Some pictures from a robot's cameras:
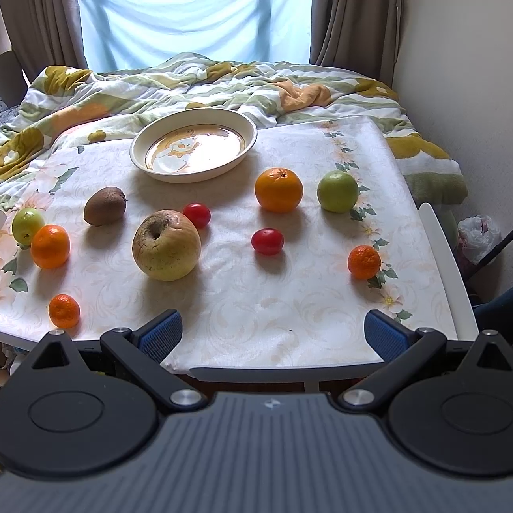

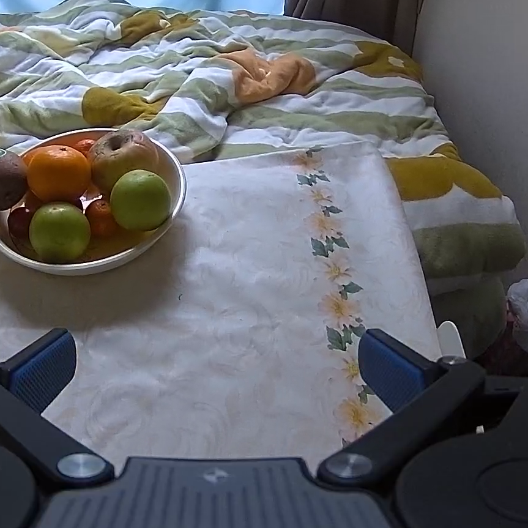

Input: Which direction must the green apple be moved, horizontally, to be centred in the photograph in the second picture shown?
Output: Right.
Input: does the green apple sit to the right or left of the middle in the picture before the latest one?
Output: Right.
